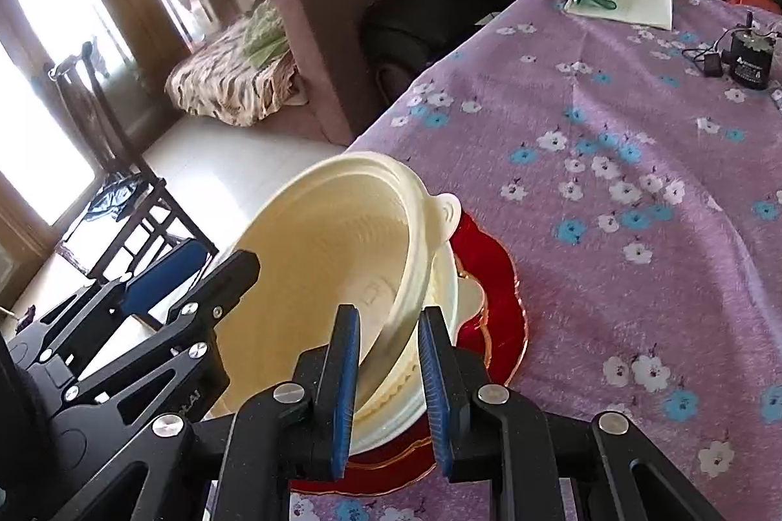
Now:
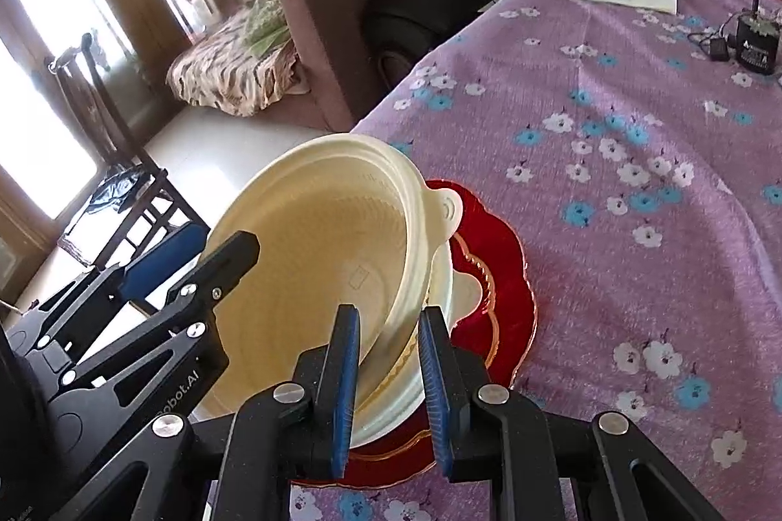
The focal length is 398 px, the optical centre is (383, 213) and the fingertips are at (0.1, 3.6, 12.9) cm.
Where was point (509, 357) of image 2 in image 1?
[501, 370]
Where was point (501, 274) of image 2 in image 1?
[494, 291]
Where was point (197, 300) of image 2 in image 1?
[198, 319]
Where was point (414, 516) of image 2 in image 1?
out of view
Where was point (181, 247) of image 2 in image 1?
[182, 264]
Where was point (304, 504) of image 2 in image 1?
[303, 511]
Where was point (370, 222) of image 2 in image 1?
[375, 240]
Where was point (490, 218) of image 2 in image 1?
[483, 237]
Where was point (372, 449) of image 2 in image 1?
[369, 458]
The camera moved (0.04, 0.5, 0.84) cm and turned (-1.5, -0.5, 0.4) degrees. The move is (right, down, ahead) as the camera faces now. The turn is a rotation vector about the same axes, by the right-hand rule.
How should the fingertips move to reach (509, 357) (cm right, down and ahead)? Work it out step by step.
Match in image 1: (501, 370)
Lens distortion: too large to triangulate
Depth by eye ≈ 18.0 cm
Right of the camera ≈ 6.2 cm
Down from the camera ≈ 7.1 cm
From the fingertips = (right, down, depth) - fingertips = (6.2, 7.1, 18.0) - (0.1, 3.6, 12.9) = (6.1, 3.5, 5.1) cm
Would closing now pinch that exact spot? no
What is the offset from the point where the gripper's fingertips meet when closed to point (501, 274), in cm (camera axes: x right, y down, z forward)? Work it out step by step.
Match in image 1: (494, 291)
Lens distortion: small
Corrected for the turn = (494, 291) rotated by (1.5, 0.5, -0.4) degrees = (498, 280)
Parallax in y = 280 - 274 = 6 px, too small to triangulate
Depth by eye ≈ 21.6 cm
Right of the camera ≈ 6.7 cm
Down from the camera ≈ 3.4 cm
From the fingertips = (right, down, depth) - fingertips = (6.7, 3.4, 21.6) - (0.1, 3.6, 12.9) = (6.6, -0.2, 8.7) cm
Would closing now pinch that exact spot? no
